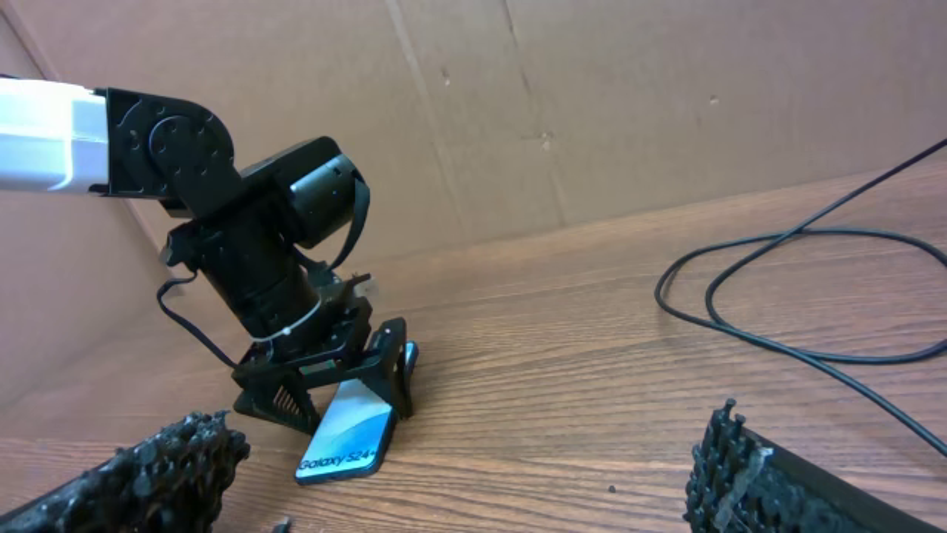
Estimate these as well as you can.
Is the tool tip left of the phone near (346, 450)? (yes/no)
No
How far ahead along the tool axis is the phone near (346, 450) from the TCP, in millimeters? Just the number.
213
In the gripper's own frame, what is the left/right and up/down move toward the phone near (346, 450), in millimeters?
99 left and 222 down
